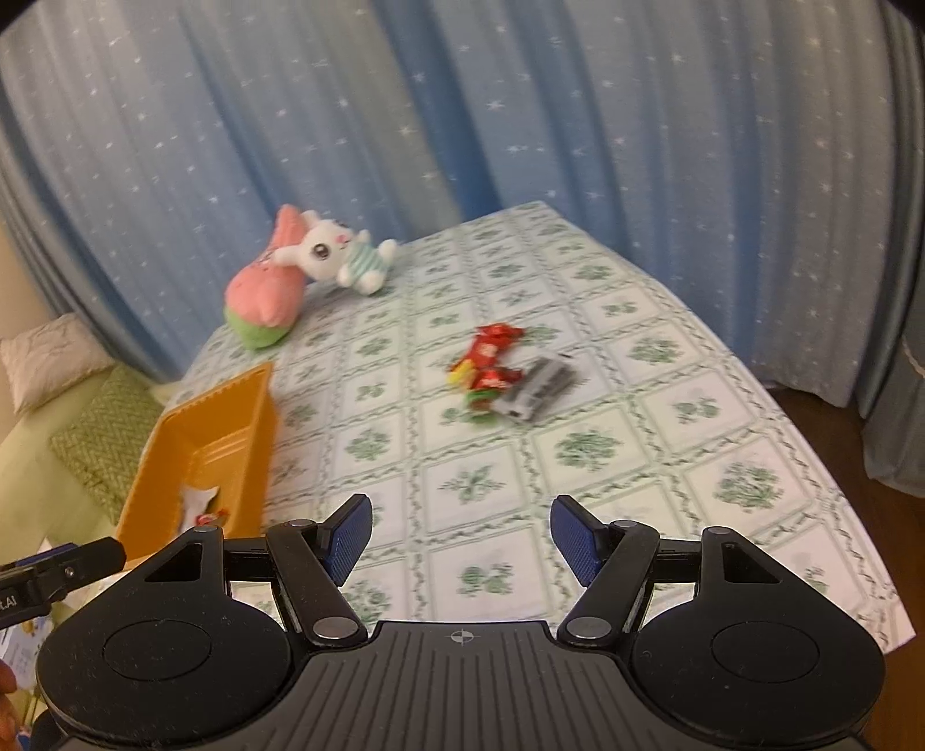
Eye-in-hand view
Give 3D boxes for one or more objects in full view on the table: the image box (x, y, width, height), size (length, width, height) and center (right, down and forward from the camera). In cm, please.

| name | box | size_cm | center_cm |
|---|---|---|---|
| gray plastic object | [491, 355, 84, 68] | [8.5, 4.1, 2.0] | [7.0, 1.2, 39.6] |

